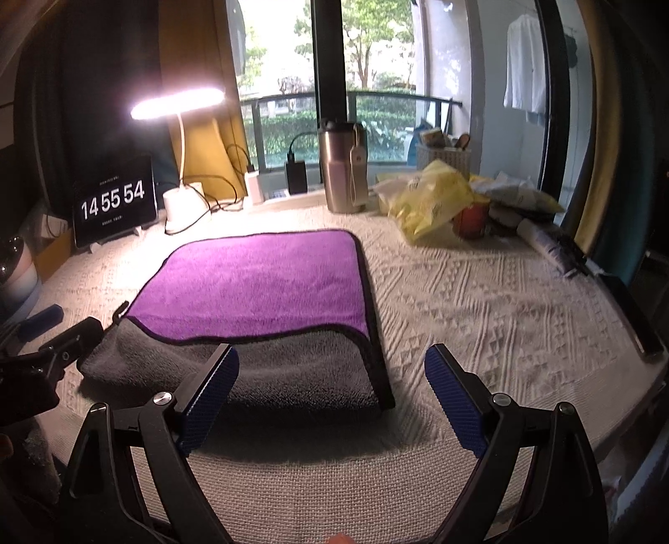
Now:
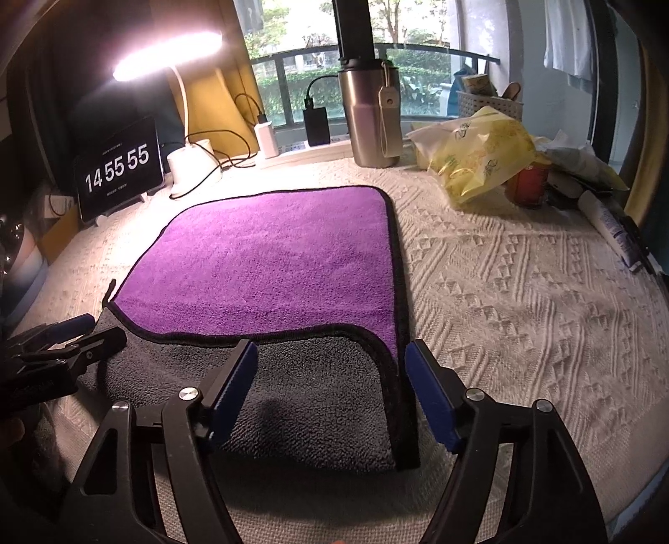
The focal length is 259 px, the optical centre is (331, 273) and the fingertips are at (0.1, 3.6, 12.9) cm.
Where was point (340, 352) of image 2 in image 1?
[330, 340]
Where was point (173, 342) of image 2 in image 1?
[194, 344]
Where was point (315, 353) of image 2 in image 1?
[312, 342]
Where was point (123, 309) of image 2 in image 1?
[138, 322]
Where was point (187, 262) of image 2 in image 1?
[196, 286]
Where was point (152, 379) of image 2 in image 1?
[188, 368]
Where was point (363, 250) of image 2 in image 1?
[340, 276]
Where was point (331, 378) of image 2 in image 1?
[326, 355]
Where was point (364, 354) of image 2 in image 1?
[347, 340]
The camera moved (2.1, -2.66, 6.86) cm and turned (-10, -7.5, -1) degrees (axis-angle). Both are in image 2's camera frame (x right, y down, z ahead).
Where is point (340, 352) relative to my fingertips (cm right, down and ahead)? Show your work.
Same point in image 1: (330, 340)
Lens distortion: small
Without the rotation = (330, 340) rotated by (10, 7.5, 1) degrees = (363, 294)
Disparity in y = 294 - 352 = -58 px
Pixels from centre = 294 - 273 = 21 px
Depth = (focal length × move down - pixels from centre × move ahead) / disparity = (259 × (-2.66) - 21 × 6.86) / (-58) = (-688.94 - 144.06) / (-58) = -833 / (-58) = 14.4 cm
Right of the camera = (x - centre x) × depth / focal length = (340 - 331) × 14.4 / 259 = 0.5 cm
Down from the camera = (y - centre y) × depth / focal length = (352 - 273) × 14.4 / 259 = 4.4 cm
Offset = (right, down, depth) - fingertips = (0.5, 4.4, 14.4) - (0.1, 3.6, 12.9) = (0.4, 0.8, 1.5) cm
Between the fingers? maybe
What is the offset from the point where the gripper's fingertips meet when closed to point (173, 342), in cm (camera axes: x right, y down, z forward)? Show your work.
Same point in image 1: (194, 344)
Lens distortion: too large to triangulate
Depth by eye ≈ 15.9 cm
Right of the camera ≈ -11.6 cm
Down from the camera ≈ 5.1 cm
Offset = (right, down, depth) - fingertips = (-11.6, 5.1, 15.9) - (0.1, 3.6, 12.9) = (-11.7, 1.5, 3.0) cm
Between the fingers? no
